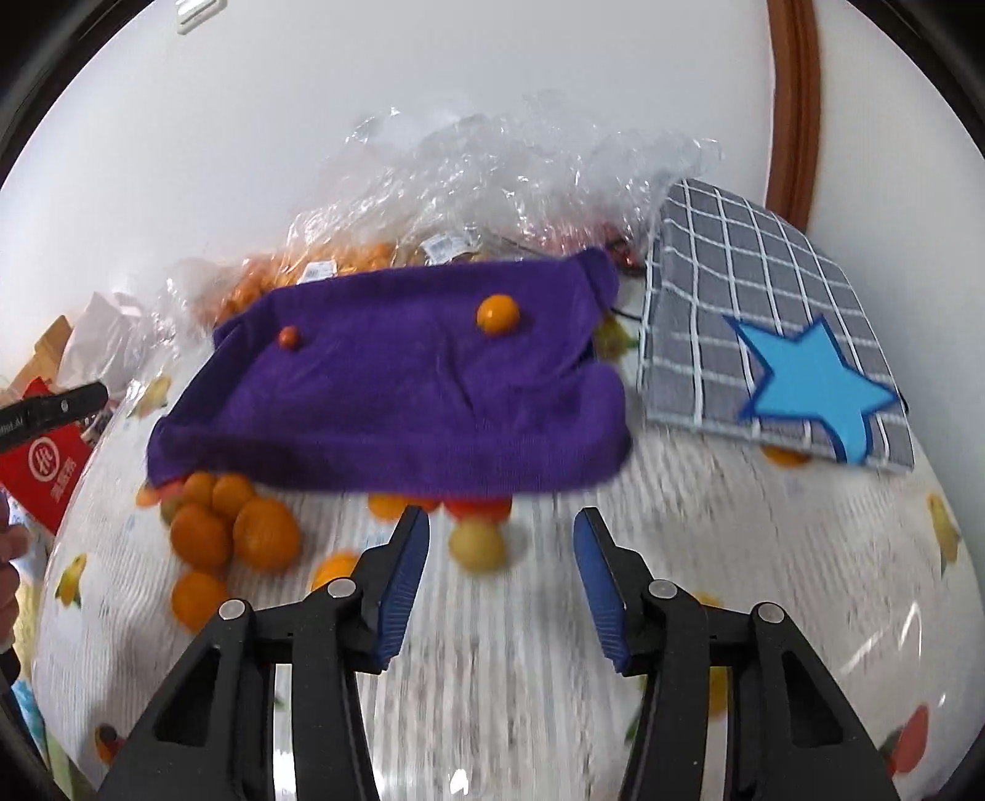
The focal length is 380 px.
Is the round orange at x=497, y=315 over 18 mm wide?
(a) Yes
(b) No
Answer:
(a) Yes
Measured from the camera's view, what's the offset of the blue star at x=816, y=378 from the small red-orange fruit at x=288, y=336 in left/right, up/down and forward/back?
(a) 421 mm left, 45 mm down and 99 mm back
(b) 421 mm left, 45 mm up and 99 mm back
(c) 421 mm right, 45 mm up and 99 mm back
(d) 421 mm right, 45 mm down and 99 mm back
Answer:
(d) 421 mm right, 45 mm down and 99 mm back
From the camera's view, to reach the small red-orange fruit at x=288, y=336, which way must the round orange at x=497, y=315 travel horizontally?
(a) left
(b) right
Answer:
(a) left
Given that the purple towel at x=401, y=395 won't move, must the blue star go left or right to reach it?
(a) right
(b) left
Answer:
(b) left
